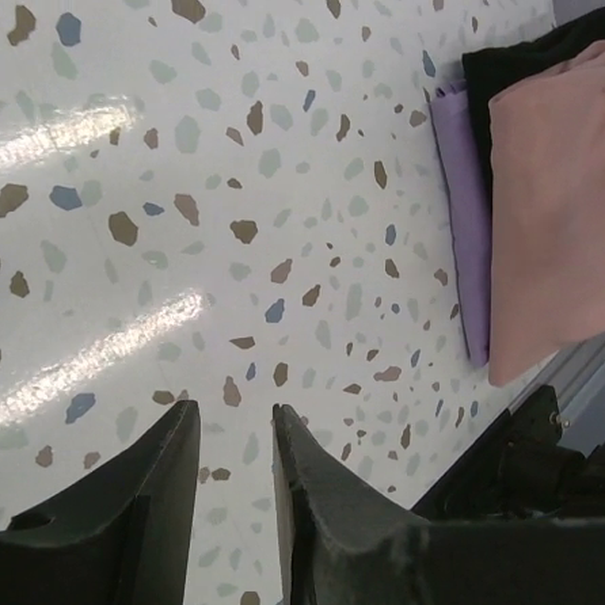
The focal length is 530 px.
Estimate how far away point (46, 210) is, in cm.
25.9
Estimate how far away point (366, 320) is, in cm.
39.7
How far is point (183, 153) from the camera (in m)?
0.30
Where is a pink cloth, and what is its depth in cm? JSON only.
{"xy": [567, 124], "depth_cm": 38.6}
